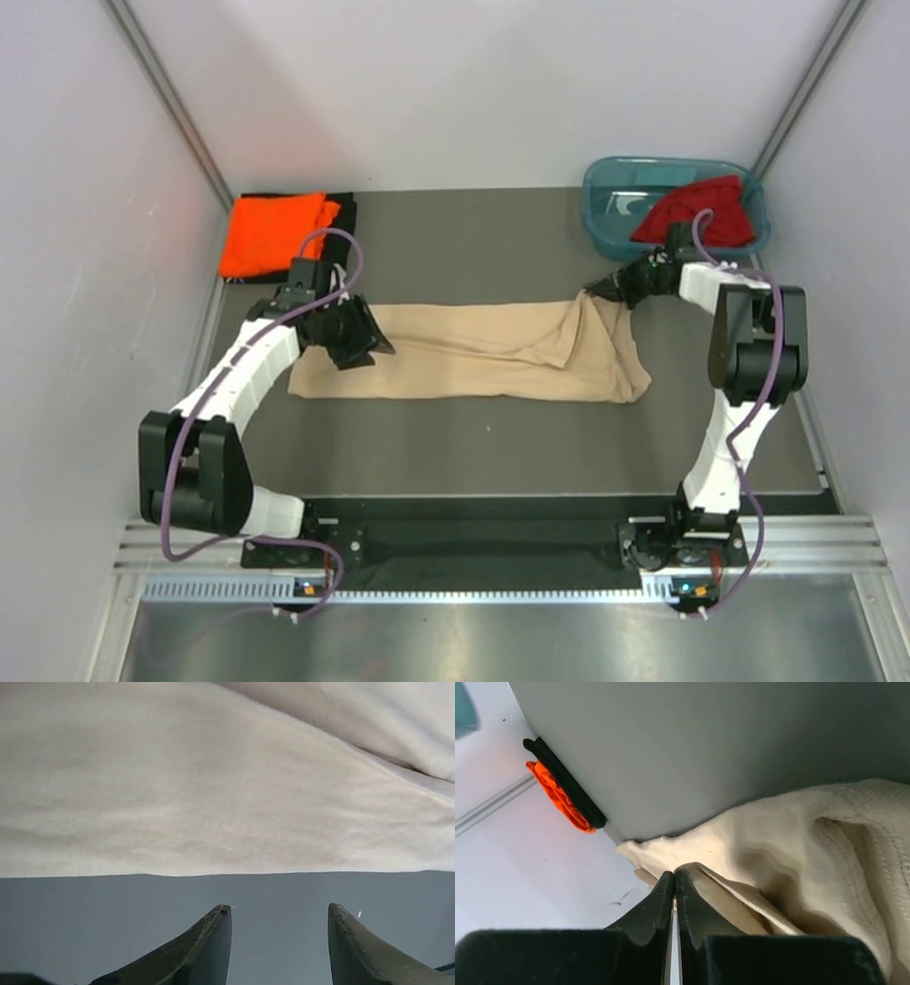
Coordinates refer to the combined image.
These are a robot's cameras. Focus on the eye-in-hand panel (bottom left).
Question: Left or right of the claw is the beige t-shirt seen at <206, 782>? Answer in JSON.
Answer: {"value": "left"}

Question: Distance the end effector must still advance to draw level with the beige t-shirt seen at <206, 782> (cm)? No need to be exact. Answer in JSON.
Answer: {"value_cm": 9}

